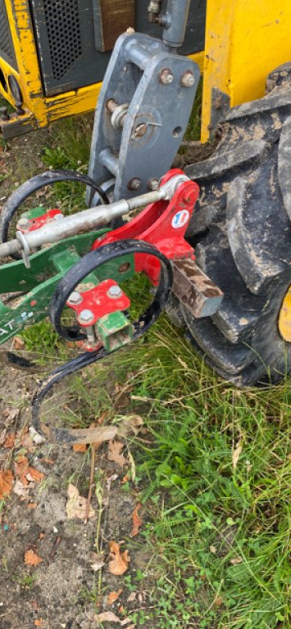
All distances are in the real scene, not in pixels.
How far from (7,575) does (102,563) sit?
0.35 m

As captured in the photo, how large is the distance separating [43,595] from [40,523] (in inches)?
10.3

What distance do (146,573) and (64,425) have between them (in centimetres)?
70

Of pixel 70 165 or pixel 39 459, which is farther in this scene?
pixel 70 165

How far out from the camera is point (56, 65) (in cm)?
235

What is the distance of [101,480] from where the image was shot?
7.63 ft

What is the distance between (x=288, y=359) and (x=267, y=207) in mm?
826

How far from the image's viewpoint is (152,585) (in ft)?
6.74

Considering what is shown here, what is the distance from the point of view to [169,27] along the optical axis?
1.82m

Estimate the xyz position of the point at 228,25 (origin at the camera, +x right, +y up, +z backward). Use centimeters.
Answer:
(24, 83, -167)

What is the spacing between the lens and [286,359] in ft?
7.45

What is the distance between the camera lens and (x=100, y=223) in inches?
65.9

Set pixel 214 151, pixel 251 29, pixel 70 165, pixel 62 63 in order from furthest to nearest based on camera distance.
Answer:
pixel 70 165, pixel 62 63, pixel 214 151, pixel 251 29

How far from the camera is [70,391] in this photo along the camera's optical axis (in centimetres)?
259

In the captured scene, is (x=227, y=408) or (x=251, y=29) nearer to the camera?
(x=251, y=29)

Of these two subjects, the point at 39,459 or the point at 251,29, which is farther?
the point at 39,459

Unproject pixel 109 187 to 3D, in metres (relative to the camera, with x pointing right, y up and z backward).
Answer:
(-0.12, 0.44, -2.01)

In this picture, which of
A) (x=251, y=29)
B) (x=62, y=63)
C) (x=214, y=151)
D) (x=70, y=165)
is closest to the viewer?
(x=251, y=29)

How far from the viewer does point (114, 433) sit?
236 centimetres

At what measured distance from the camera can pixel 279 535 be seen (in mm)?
2002

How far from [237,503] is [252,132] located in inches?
50.9

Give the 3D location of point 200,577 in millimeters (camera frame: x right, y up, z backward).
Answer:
(192, -920, -2037)

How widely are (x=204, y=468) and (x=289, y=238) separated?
36.9 inches
